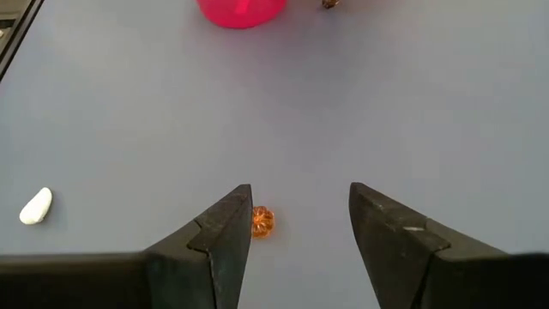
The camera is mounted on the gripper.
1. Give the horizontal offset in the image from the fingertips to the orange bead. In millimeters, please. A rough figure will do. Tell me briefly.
About 16mm to the left, I think.
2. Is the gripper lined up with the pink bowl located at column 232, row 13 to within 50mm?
no
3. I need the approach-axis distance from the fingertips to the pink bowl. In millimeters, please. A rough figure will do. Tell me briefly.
Around 213mm to go.
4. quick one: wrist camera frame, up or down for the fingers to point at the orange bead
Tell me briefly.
Down in the wrist-cam view.
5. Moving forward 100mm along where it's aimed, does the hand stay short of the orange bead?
no
